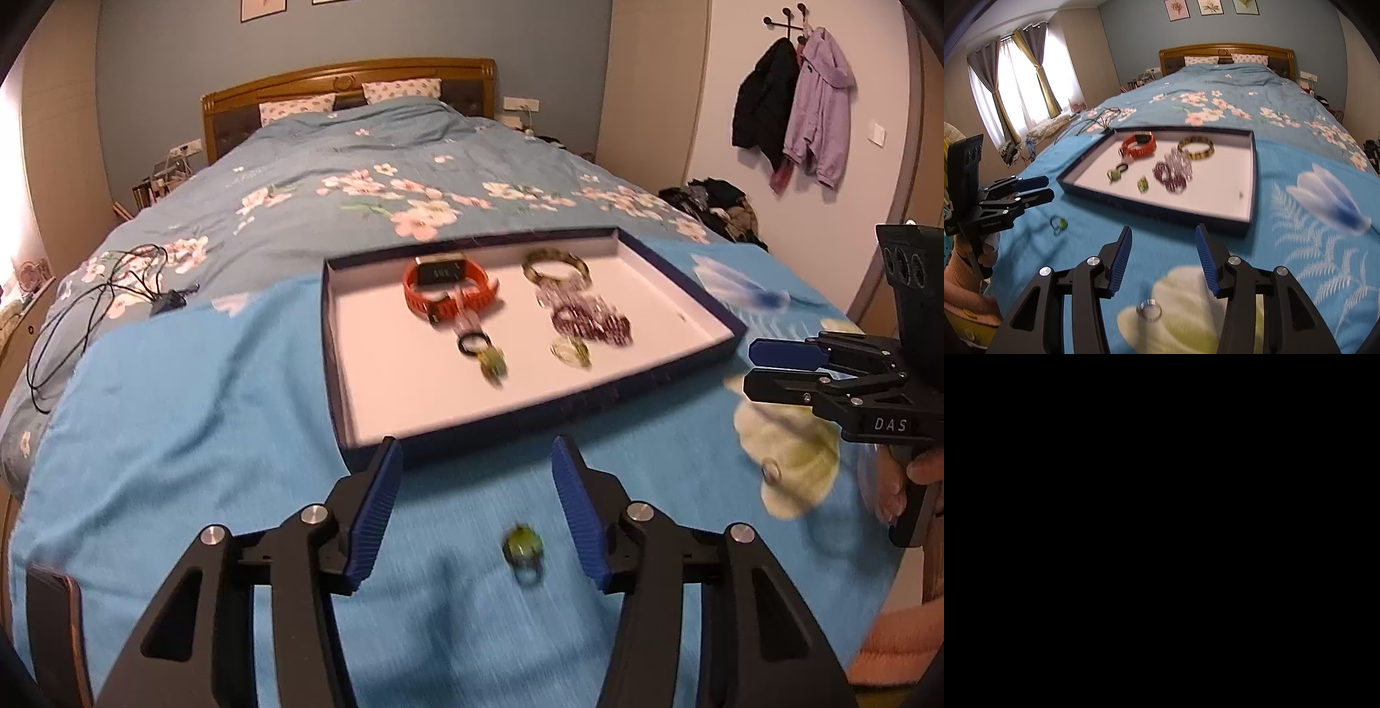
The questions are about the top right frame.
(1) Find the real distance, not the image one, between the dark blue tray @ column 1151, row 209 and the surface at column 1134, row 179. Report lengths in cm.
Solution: 9.1 cm
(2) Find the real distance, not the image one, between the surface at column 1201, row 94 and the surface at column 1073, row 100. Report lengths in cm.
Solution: 238.5 cm
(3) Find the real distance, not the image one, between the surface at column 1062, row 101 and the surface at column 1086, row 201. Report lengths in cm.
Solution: 271.8 cm
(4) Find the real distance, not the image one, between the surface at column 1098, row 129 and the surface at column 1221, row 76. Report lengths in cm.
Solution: 120.4 cm
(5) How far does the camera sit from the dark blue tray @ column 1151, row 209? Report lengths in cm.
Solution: 17.4 cm
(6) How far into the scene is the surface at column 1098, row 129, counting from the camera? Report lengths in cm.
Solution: 78.3 cm
